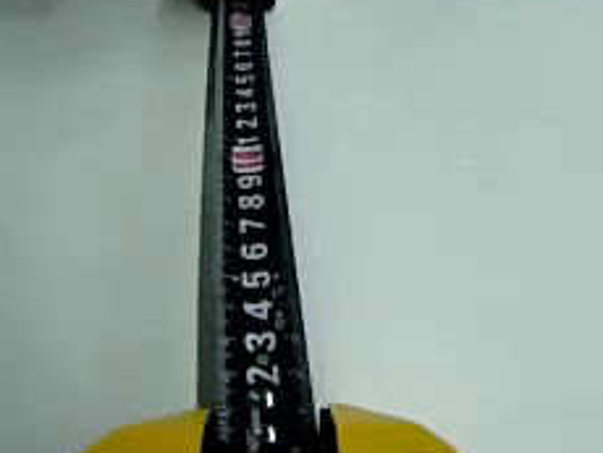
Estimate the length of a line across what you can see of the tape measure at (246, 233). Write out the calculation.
True size ≈ 2.5 cm
Opposite edges: (205, 238), (288, 228)
Size in the image = √((288 − 205)² + (238 − 228)²) = 84 px
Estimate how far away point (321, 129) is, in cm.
22.1
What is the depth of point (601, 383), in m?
0.14
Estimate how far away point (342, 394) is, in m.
0.14
